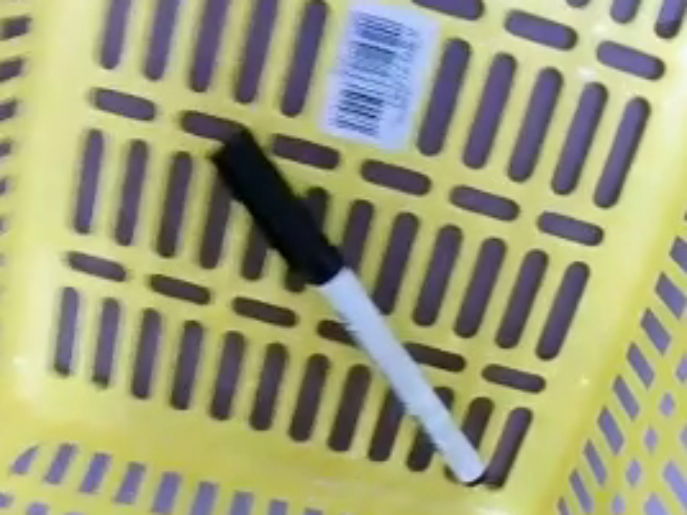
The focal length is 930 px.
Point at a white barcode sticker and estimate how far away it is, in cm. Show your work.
Pixel: (380, 70)
Opposite edges: (360, 143), (397, 9)
Apparent size = √((397 - 360)² + (143 - 9)²) = 139 px
True size ≈ 4.0 cm
Distance from the camera = focal length · true size / apparent size = 930 · 4.0 / 139 = 26.8 cm
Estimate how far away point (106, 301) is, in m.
0.29
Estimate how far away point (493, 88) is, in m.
0.26
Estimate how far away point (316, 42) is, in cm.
25.4
